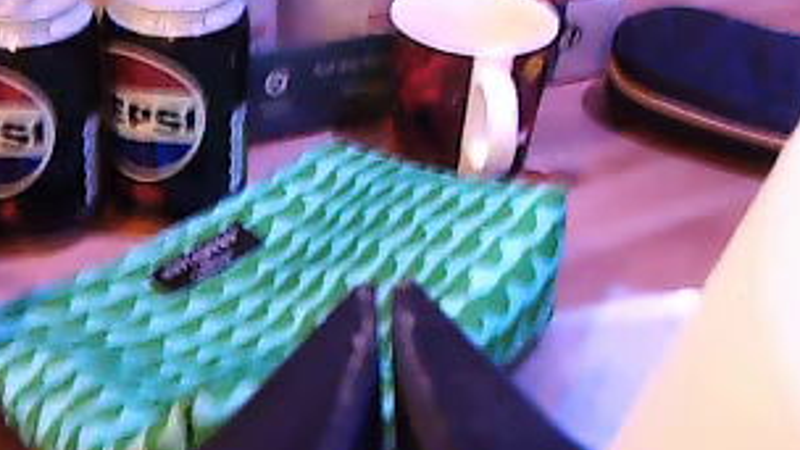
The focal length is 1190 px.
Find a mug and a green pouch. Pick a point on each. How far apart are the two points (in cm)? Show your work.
Mug: pixel (472, 72), depth ≈ 55.4 cm
Green pouch: pixel (275, 298), depth ≈ 47.8 cm
Difference across the image ≈ 12.6 cm
Depth difference = 55.4 - 47.8 = 7.6 cm
Distance = √(difference across the image² + depth difference²) = √(12.6² + 7.6²) = 14.7 cm
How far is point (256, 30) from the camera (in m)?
0.599
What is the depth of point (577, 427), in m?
0.442
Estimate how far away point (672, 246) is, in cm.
55.4
